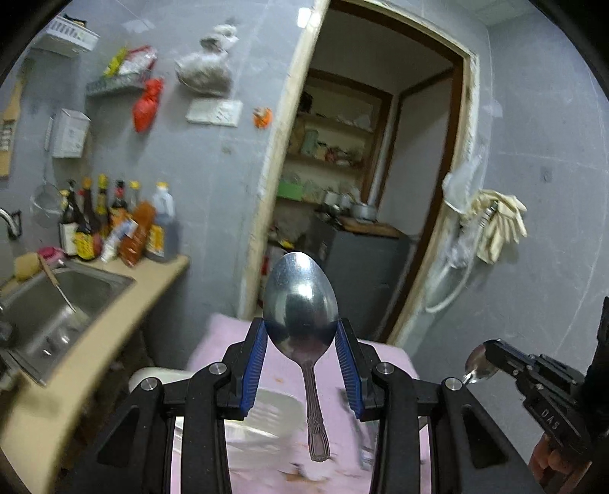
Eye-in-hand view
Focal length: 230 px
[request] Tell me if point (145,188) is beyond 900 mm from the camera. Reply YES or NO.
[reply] NO
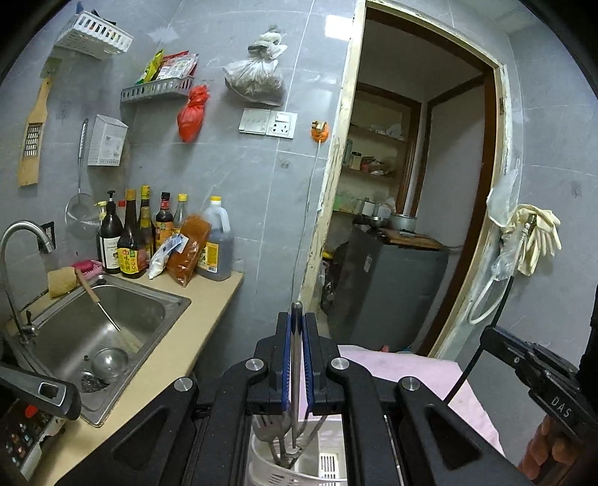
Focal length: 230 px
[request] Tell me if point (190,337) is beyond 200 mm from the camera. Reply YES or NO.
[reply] YES
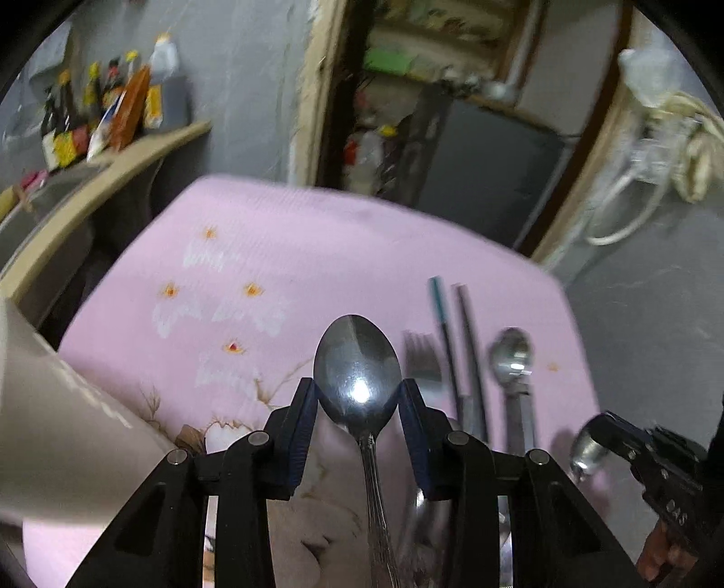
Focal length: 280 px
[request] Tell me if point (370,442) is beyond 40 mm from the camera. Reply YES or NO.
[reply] YES
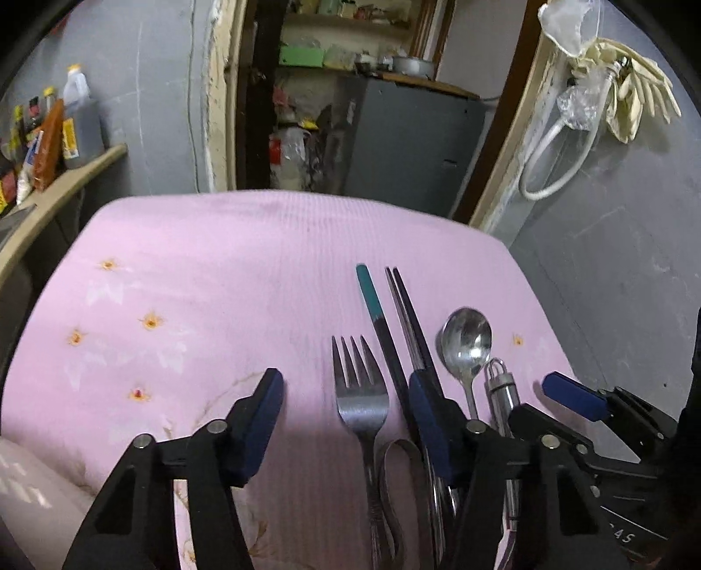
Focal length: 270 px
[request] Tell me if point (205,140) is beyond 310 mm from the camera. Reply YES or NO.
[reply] YES
